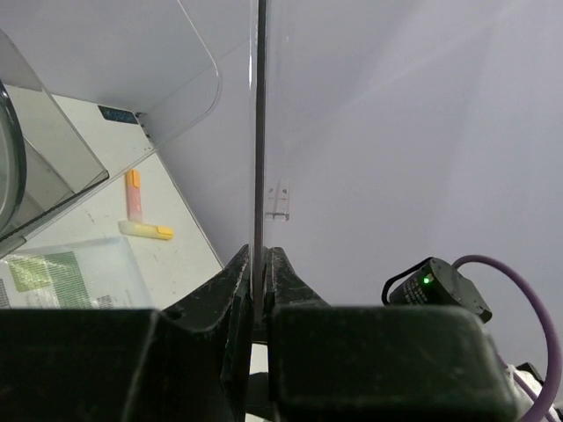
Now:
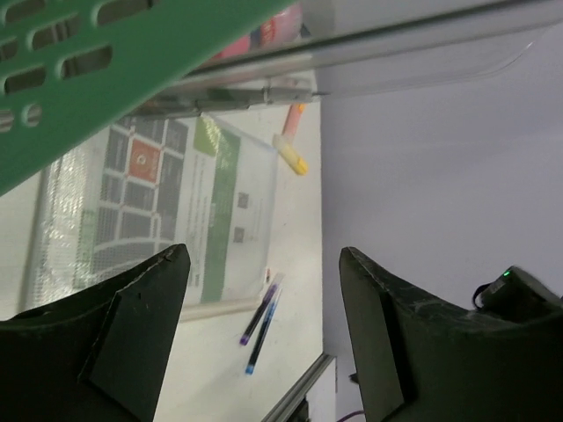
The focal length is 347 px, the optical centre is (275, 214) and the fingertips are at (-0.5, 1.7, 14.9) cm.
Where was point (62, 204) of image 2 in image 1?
out of view
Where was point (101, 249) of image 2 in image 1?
out of view
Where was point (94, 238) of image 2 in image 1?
out of view
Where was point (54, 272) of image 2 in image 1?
out of view
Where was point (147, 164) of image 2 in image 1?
out of view
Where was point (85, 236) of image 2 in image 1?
out of view
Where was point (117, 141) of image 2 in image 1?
out of view
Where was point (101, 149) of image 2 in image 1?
out of view
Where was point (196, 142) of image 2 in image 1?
[20, 286]
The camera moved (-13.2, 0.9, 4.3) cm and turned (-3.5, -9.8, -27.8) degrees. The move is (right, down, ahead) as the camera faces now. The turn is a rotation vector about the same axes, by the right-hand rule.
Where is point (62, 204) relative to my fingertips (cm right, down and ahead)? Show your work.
In image 1: out of view, so can't triangulate
Depth by eye ≈ 25.3 cm
Right of the camera ≈ -15.7 cm
Down from the camera ≈ -0.7 cm
From the fingertips = (right, down, depth) − fingertips = (-15.7, -0.7, 25.3) − (-0.5, 1.7, 14.9) = (-15.2, -2.4, 10.4) cm
Between the fingers? no
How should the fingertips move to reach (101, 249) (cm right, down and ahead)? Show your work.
In image 1: out of view, so can't triangulate
Depth by eye ≈ 28.2 cm
Right of the camera = (x − centre x) × depth ÷ focal length = (101 − 275) × 28.2 ÷ 347 = -14.1 cm
Down from the camera = (y − centre y) × depth ÷ focal length = (249 − 214) × 28.2 ÷ 347 = 2.8 cm
From the fingertips = (right, down, depth) − fingertips = (-14.1, 2.8, 28.2) − (-0.5, 1.7, 14.9) = (-13.6, 1.1, 13.3) cm
Between the fingers? no
